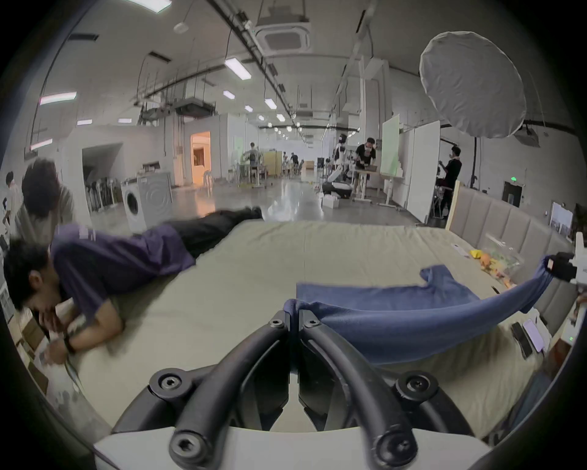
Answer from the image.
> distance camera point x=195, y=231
0.69 meters
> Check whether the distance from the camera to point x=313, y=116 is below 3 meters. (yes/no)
no
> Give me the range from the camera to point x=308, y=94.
5.77 meters
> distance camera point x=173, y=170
5.57 meters
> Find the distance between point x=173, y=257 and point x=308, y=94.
8.04 meters
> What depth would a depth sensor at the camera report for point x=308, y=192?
4.67 meters
